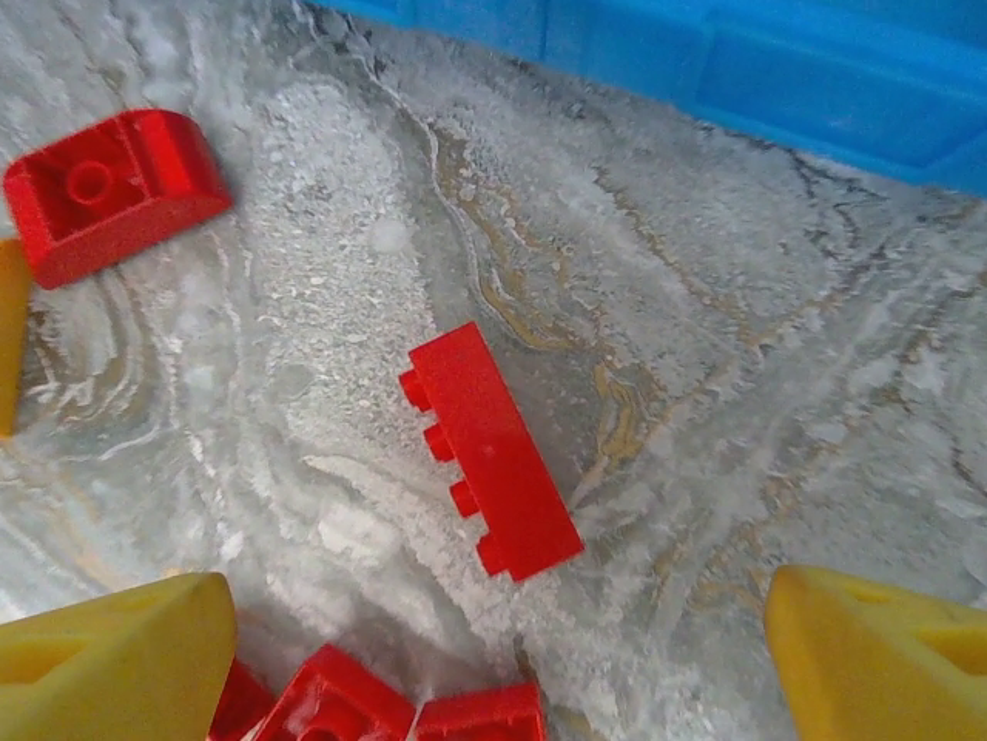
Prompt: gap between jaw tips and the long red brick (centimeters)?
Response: 6.0

